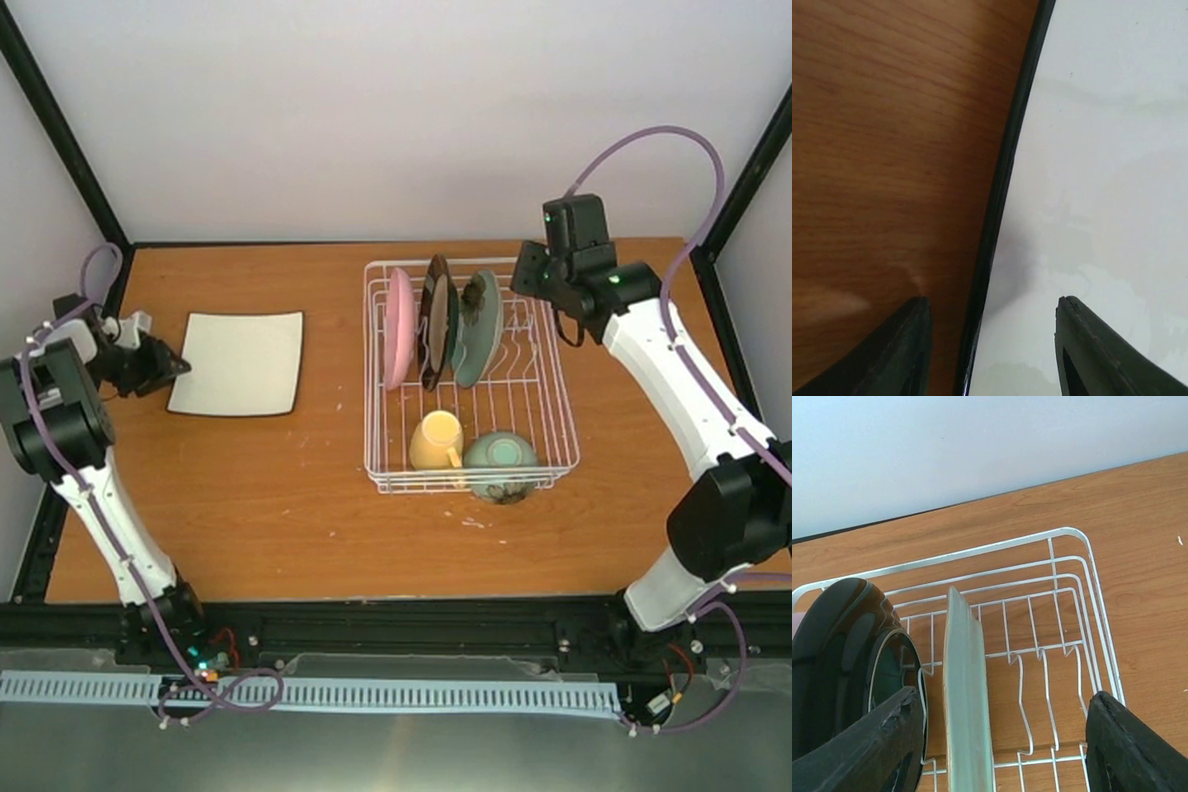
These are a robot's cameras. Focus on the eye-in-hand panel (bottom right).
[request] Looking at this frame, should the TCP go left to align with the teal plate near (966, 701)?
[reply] Yes.
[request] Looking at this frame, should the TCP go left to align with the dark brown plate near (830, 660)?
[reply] Yes.
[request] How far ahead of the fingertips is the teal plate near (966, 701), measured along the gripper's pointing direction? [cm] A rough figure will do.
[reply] About 7 centimeters.
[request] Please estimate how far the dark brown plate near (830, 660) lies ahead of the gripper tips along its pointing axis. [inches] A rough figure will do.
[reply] About 3 inches.
